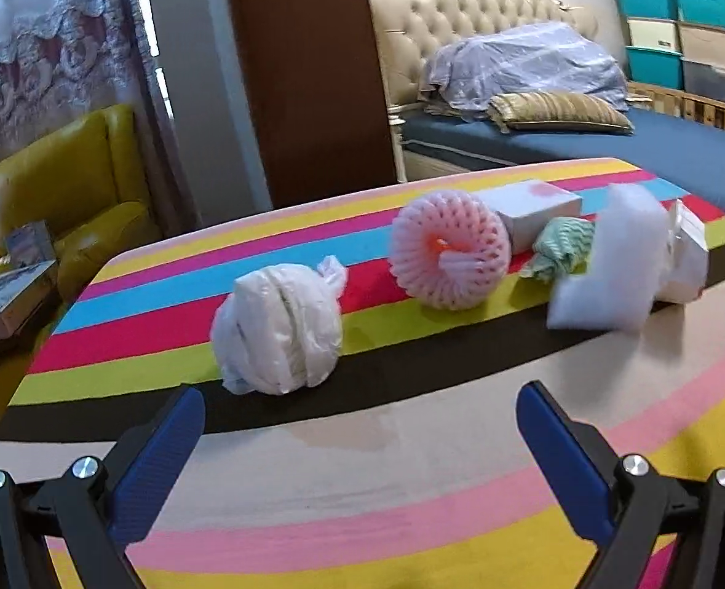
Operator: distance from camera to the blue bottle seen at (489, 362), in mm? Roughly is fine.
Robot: I don't see a blue bottle.
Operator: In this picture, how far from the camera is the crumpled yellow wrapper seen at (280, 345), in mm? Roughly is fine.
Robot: No crumpled yellow wrapper in view, so I can't say.
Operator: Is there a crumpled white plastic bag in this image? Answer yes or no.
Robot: Yes
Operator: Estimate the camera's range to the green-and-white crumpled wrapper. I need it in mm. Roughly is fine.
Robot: Approximately 234 millimeters.
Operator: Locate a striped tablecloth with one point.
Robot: (424, 491)
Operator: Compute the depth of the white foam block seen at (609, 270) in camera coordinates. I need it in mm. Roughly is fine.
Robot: Maybe 190 millimeters.
